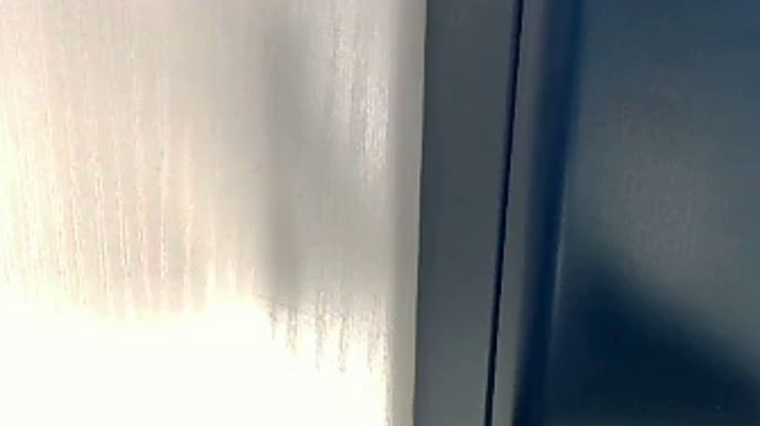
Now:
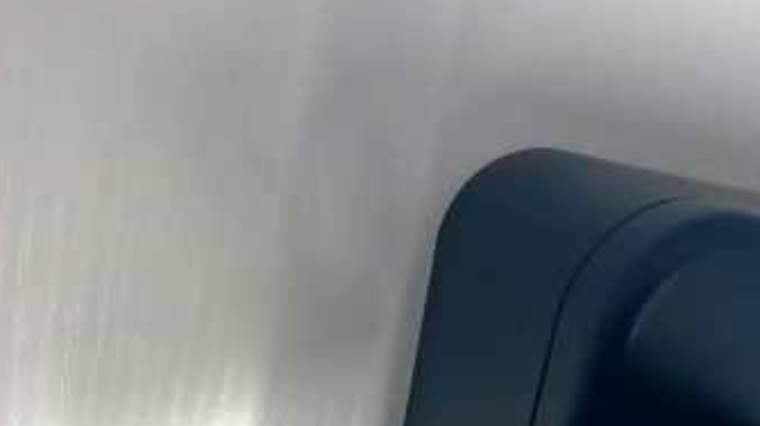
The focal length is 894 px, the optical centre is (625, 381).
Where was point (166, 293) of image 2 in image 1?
[99, 73]
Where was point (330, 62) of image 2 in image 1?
out of view
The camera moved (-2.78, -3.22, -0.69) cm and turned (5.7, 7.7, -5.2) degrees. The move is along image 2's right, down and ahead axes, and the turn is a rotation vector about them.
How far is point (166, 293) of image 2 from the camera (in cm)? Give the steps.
In image 1: (99, 73)
Lens distortion: too large to triangulate
Depth by eye ≈ 15.0 cm
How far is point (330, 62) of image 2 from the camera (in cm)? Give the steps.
In image 1: out of view, so can't triangulate
Depth by eye ≈ 15.0 cm
